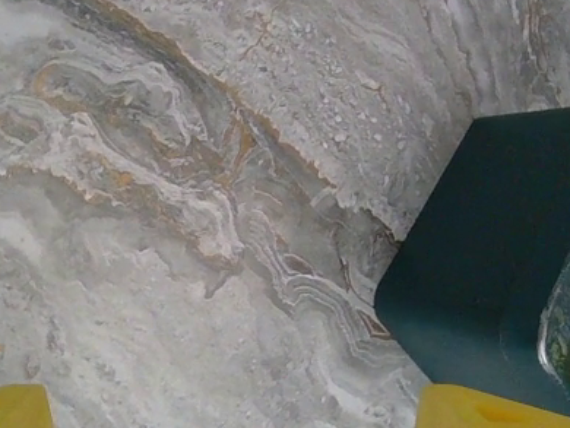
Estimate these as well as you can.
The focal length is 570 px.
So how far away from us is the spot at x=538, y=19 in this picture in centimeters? 33.8
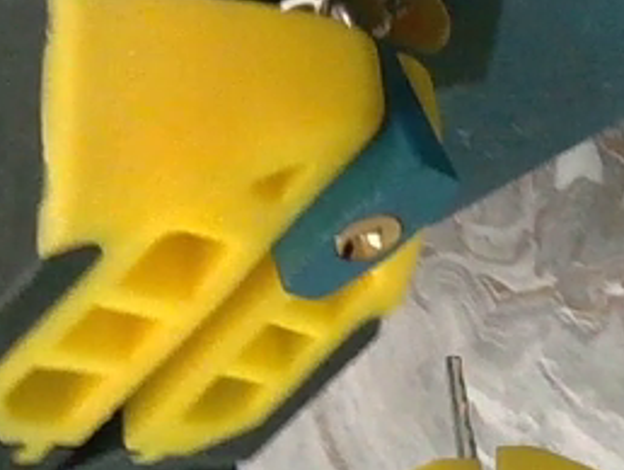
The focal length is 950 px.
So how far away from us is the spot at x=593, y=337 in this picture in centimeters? 21.5
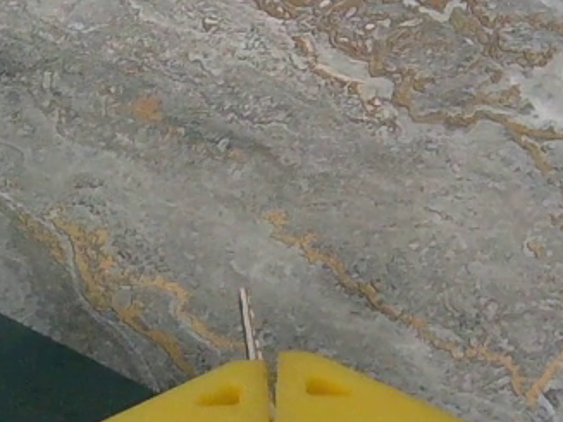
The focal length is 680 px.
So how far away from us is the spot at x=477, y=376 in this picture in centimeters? 16.2
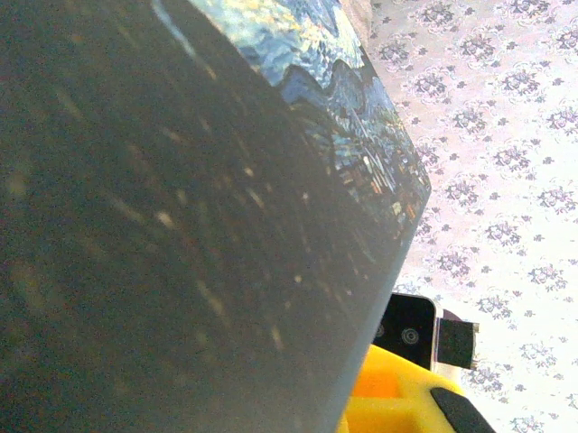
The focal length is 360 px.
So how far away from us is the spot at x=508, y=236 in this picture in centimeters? 51.2
